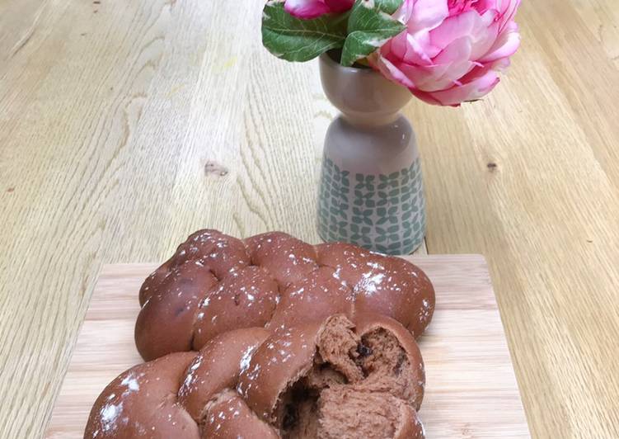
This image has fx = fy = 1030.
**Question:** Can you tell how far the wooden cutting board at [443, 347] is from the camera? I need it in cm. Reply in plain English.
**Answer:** From the lens, the wooden cutting board at [443, 347] is about 65.6 cm away.

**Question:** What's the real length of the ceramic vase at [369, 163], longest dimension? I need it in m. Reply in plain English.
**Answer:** The longest visible dimension of the ceramic vase at [369, 163] is 0.128 m.

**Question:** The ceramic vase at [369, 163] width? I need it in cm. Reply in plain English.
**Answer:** The real width of the ceramic vase at [369, 163] is roughly 6.7 cm.

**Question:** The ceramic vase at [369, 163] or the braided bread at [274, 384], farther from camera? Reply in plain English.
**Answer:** Of the ceramic vase at [369, 163] and the braided bread at [274, 384], the one sitting further away is the ceramic vase.

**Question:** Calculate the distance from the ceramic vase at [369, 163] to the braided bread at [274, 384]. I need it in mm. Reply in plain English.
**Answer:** distance from the ceramic vase at [369, 163] to the braided bread at [274, 384] is roughly 199 mm

